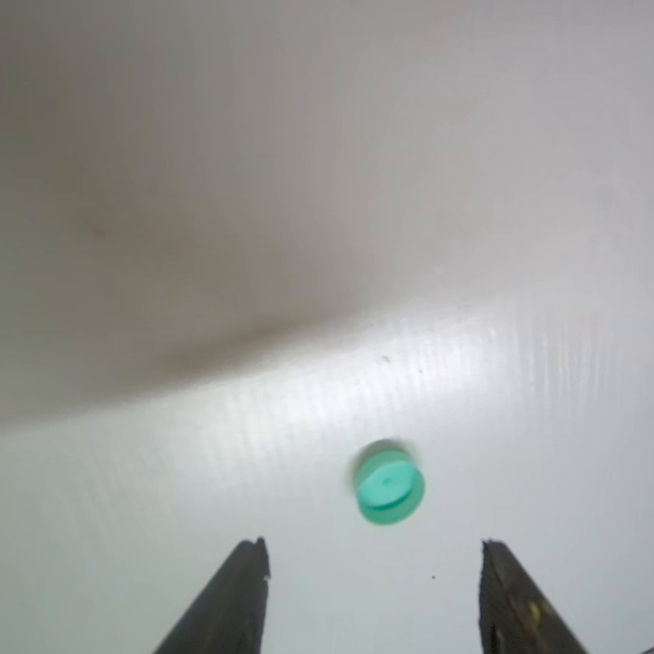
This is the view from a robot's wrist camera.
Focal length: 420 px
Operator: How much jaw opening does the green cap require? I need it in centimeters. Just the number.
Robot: 2.5
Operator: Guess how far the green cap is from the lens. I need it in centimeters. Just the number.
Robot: 15.6
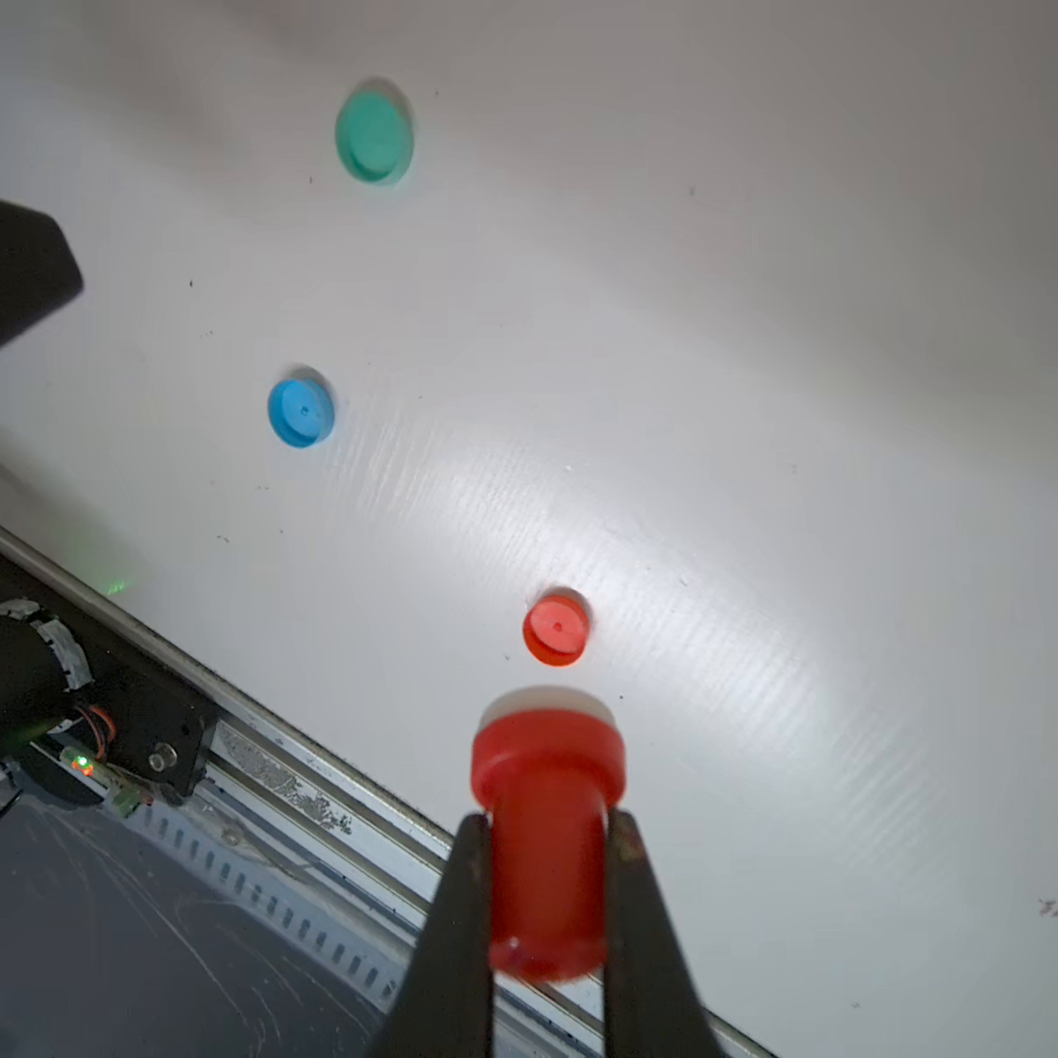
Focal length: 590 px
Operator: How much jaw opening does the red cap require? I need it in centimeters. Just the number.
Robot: 2.6
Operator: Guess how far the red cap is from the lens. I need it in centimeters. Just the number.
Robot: 23.6
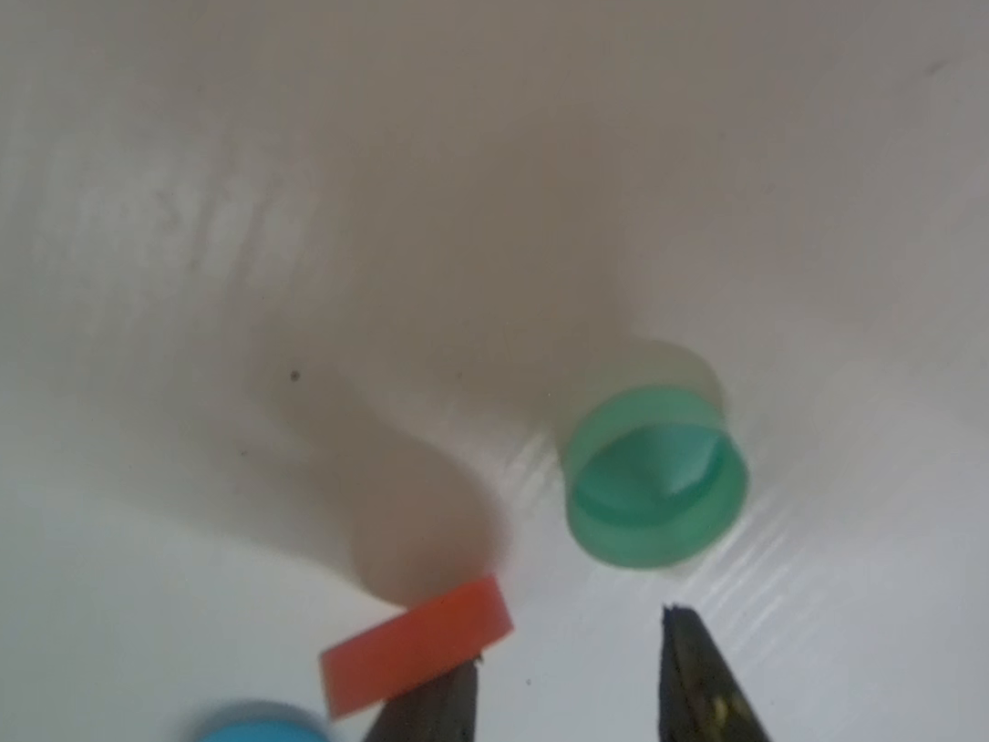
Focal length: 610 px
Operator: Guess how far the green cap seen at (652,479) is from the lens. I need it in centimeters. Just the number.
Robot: 9.3
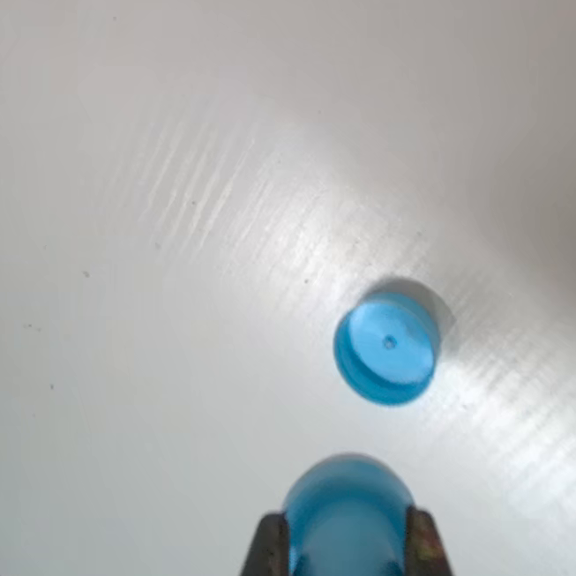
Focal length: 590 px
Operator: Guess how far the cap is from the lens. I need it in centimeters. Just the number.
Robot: 14.7
